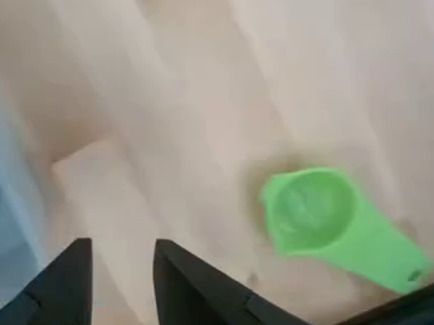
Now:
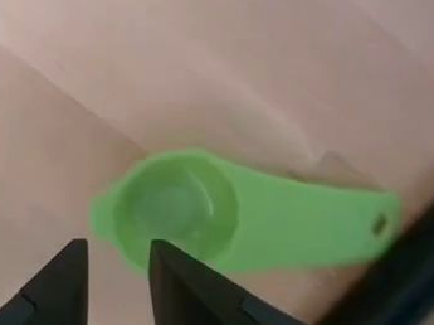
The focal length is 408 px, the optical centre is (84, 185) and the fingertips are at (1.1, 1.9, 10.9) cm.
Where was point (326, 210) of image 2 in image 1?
[393, 251]
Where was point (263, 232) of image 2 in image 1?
[354, 245]
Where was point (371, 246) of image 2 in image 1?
[403, 287]
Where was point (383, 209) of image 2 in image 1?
[420, 269]
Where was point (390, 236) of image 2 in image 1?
[415, 287]
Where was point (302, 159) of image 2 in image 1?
[391, 213]
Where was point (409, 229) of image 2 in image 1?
[427, 289]
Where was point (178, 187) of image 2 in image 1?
[328, 190]
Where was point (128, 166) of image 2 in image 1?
[299, 168]
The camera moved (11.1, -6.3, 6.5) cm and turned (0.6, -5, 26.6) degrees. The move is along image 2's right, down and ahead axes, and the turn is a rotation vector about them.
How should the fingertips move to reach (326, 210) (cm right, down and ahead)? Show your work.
In image 1: (393, 251)
Lens distortion: small
With the camera's turn undone = (393, 251) rotated by (-0.6, 5, -26.6) degrees = (450, 95)
Parallax in x = 450 - 326 = 124 px
Pixels from centre = 450 - 84 = 366 px
Depth = (focal length · move right - pixels from centre · move ahead) / parallax = (408 · 11.1 - 366 · 6.5) / 124 = (4528.8 - 2379) / 124 = 2149.8 / 124 = 17.3 cm
Right of the camera = (x - centre x) · depth / focal length = (326 - 84) · 17.3 / 408 = 10.3 cm
Down from the camera = (y - centre y) · depth / focal length = (210 - 185) · 17.3 / 408 = 1.1 cm
Offset = (right, down, depth) - fingertips = (10.3, 1.1, 17.3) - (1.1, 1.9, 10.9) = (9.2, -0.8, 6.4) cm
Would the fingertips close on that exact spot? no
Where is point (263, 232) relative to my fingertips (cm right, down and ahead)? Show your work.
In image 1: (354, 245)
Lens distortion: small
With the camera's turn undone = (354, 245) rotated by (-0.6, 5, -26.6) degrees = (407, 109)
Parallax in x = 407 - 263 = 144 px
Pixels from centre = 407 - 84 = 323 px
Depth = (focal length · move right - pixels from centre · move ahead) / parallax = (408 · 11.1 - 323 · 6.5) / 144 = (4528.8 - 2099.5) / 144 = 2429.3 / 144 = 16.9 cm
Right of the camera = (x - centre x) · depth / focal length = (263 - 84) · 16.9 / 408 = 7.4 cm
Down from the camera = (y - centre y) · depth / focal length = (232 - 185) · 16.9 / 408 = 1.9 cm
Offset = (right, down, depth) - fingertips = (7.4, 1.9, 16.9) - (1.1, 1.9, 10.9) = (6.3, 0.0, 6.0) cm
Would the fingertips close on that exact spot? no
